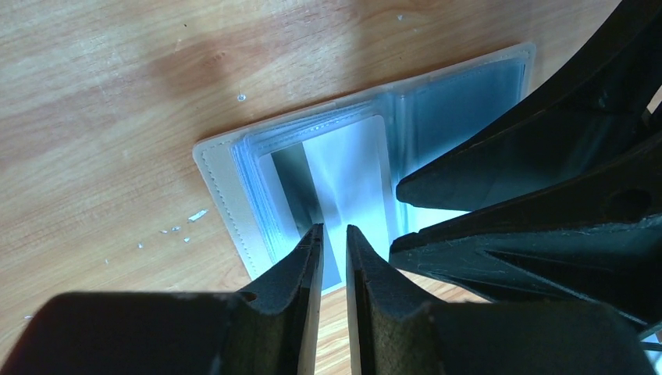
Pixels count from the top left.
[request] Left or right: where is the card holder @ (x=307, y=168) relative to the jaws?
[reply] Left.
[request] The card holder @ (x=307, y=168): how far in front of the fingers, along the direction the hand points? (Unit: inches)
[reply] 0.7 inches.
